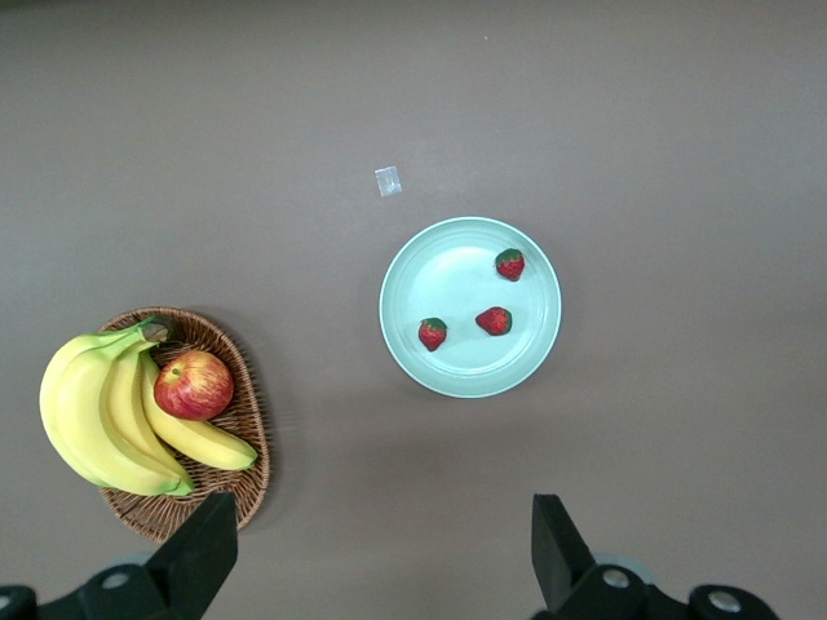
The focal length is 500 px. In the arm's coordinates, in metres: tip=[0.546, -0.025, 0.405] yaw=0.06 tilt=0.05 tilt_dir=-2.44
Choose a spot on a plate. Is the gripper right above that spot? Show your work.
Plate: at (443, 277)
Spot straight below the gripper: (423, 330)
Offset right in the image ≈ 0.023 m
Offset up in the image ≈ 0.057 m
Image right, in the arm's axes = (cos(yaw), sin(yaw)) = (cos(0.06), sin(0.06)) = (0.998, 0.060)
Image up, in the arm's axes = (-sin(yaw), cos(yaw)) = (-0.060, 0.998)
Move = offset right · image right + offset up · image up = 0.023 · (0.998, 0.060) + 0.057 · (-0.060, 0.998) = (0.020, 0.058) m
Target = tip + move = (0.546, -0.025) + (0.020, 0.058) = (0.566, 0.033) m
Distance to move = √(0.020² + 0.058²) = 0.061 m
Lined up (within 0.02 m)? 0.061 ≥ 0.02, so no
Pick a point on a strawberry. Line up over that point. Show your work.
Strawberry: at (495, 319)
Spot straight below the gripper: (423, 330)
Offset right in the image ≈ 0.079 m
Offset up in the image ≈ 0.011 m
Image right, in the arm's axes = (cos(yaw), sin(yaw)) = (cos(0.06), sin(0.06)) = (0.998, 0.060)
Image up, in the arm's axes = (-sin(yaw), cos(yaw)) = (-0.060, 0.998)
Move = offset right · image right + offset up · image up = 0.079 · (0.998, 0.060) + 0.011 · (-0.060, 0.998) = (0.078, 0.016) m
Target = tip + move = (0.546, -0.025) + (0.078, 0.016) = (0.624, -0.009) m
Distance to move = √(0.078² + 0.016²) = 0.080 m
Already lined up (within 0.02 m)? 0.080 ≥ 0.02, so no
